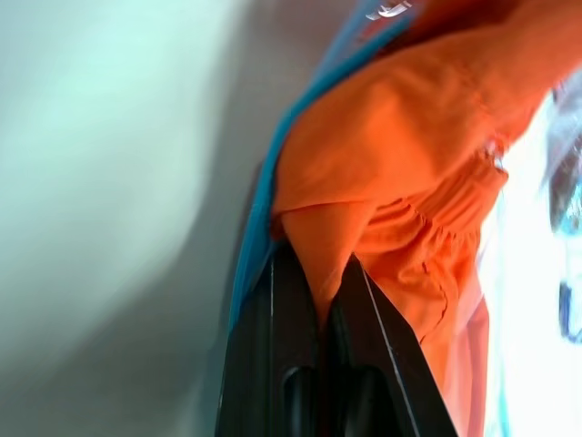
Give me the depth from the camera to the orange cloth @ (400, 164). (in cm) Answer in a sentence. That's 8.0 centimeters.
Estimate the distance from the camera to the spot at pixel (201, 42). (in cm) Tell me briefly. Somewhere near 9.8 centimeters.
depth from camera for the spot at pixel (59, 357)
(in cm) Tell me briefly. 6.9 centimeters.
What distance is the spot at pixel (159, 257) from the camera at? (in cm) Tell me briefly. 8.3 centimeters or so.
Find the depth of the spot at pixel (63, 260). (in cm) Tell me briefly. Close to 7.1 centimeters.
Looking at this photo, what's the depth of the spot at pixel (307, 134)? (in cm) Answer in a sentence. It's about 7.9 centimeters away.
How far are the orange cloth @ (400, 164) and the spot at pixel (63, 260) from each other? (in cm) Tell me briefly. Estimated: 7.3 centimeters.
